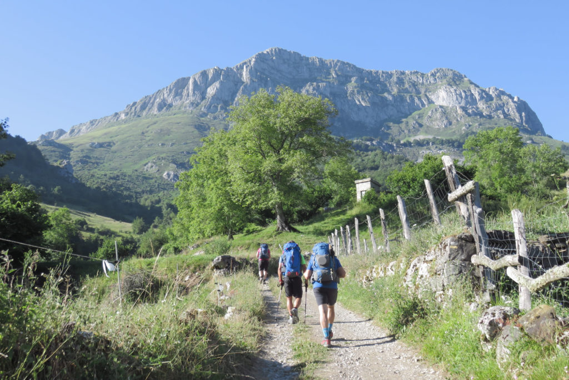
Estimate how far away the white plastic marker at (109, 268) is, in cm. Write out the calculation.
Opposite edges: (107, 260), (107, 277)
True size parallel to the image plane ≈ 25.1 cm
Size in the image = 277 − 260 = 17 px
Focal length ≈ 340 px
Distance = focal length × true size ÷ size in the image = 340 × 25.1 ÷ 17 = 502.0 cm
